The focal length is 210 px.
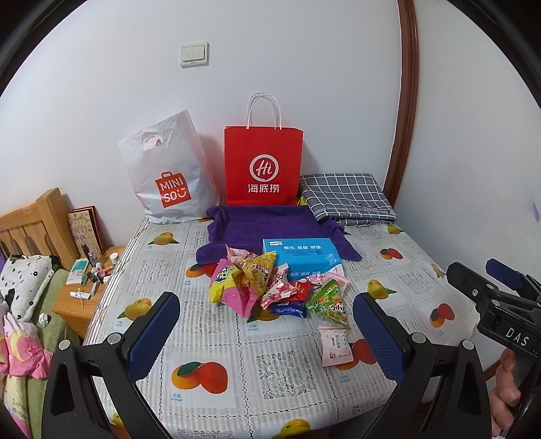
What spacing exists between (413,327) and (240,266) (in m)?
0.377

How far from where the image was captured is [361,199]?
70.7 centimetres

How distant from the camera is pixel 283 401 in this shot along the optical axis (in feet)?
0.709

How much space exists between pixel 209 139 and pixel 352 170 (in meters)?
0.560

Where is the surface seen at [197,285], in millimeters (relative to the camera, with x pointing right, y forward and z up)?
(-141, 400, -104)

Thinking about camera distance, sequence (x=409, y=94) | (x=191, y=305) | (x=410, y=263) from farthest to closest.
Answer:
(x=409, y=94) > (x=410, y=263) > (x=191, y=305)

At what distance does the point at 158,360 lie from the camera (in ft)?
0.808

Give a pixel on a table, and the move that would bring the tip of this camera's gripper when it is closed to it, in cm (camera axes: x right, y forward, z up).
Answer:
(298,398), offset (4.4, 9.0, -19.2)

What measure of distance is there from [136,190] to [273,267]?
471 millimetres

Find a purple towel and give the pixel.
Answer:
[256, 222]

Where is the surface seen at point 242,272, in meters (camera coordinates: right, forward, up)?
(-0.043, 0.366, -0.067)

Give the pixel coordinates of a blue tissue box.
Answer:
(300,256)

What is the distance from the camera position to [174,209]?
1.869ft

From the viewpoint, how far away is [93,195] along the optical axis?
2.011ft

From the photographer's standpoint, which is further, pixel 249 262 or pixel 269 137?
pixel 269 137

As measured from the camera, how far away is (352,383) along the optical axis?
0.767 feet

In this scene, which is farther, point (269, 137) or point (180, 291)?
point (269, 137)

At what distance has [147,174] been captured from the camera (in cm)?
50.1

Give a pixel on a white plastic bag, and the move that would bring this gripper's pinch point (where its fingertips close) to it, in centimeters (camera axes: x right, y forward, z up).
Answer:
(168,172), offset (-26.8, 37.7, 20.5)

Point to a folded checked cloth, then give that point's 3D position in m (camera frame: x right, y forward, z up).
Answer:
(344, 196), at (0.280, 0.703, 0.139)

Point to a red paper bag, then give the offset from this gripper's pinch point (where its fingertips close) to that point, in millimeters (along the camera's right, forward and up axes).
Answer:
(263, 165), offset (-10, 455, 235)

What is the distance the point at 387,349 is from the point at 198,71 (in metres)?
0.731

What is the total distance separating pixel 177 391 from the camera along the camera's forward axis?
0.210 meters
